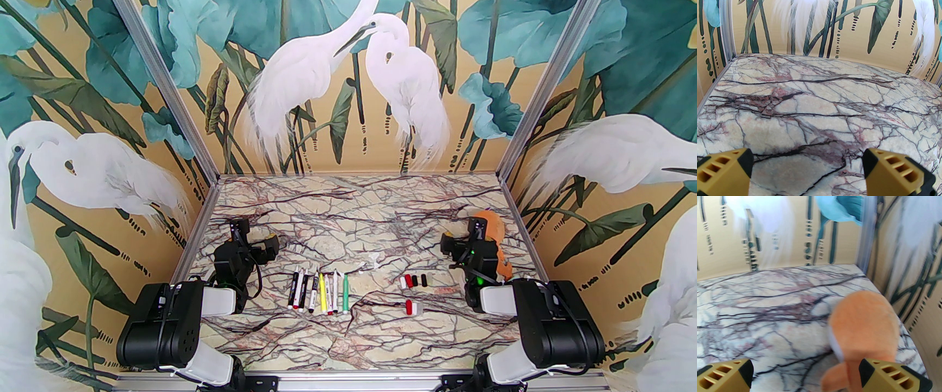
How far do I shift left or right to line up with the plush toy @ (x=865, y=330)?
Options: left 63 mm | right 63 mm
right 63 mm
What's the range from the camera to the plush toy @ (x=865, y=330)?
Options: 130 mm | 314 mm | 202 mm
130 mm
